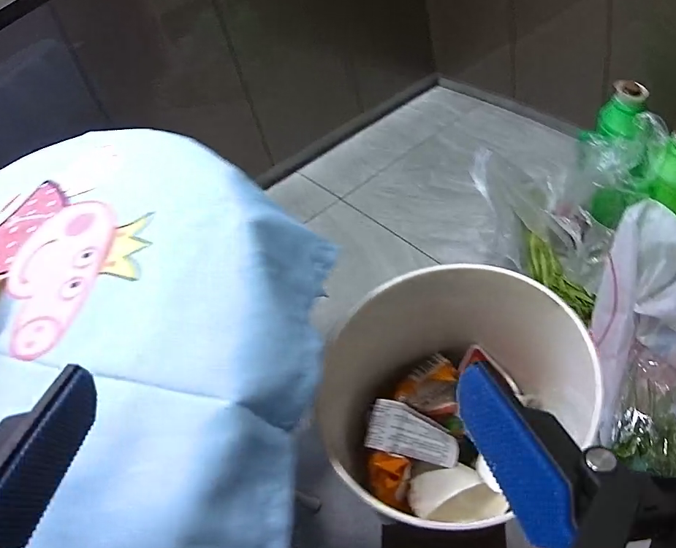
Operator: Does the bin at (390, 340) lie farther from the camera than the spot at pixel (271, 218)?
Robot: yep
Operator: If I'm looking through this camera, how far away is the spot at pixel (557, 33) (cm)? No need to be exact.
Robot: It's about 97 cm away.
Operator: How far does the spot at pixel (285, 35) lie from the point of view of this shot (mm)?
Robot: Roughly 1017 mm.
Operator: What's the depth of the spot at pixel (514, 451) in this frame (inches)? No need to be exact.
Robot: The spot at pixel (514, 451) sits about 3 in away.
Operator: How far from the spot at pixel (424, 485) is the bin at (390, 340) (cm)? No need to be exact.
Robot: Looks like 13 cm.
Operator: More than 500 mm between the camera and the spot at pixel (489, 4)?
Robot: yep
